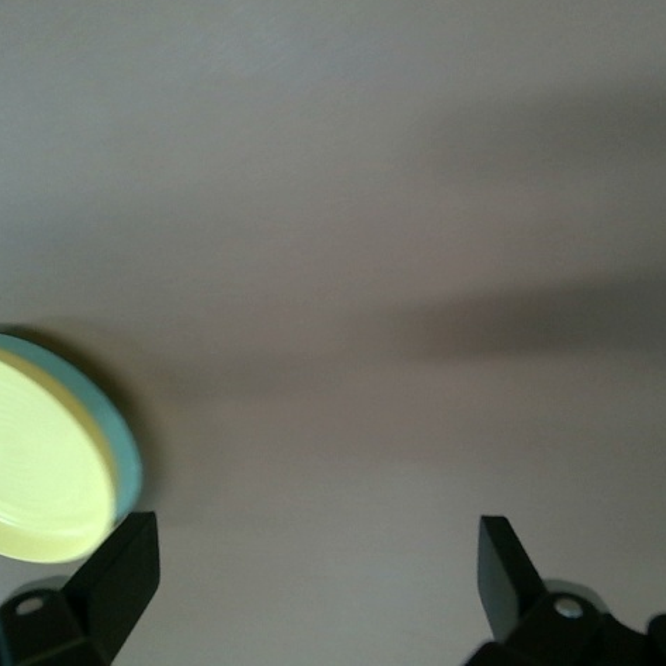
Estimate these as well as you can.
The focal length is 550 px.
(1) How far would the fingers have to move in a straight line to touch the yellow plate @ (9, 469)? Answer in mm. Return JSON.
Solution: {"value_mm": 333}
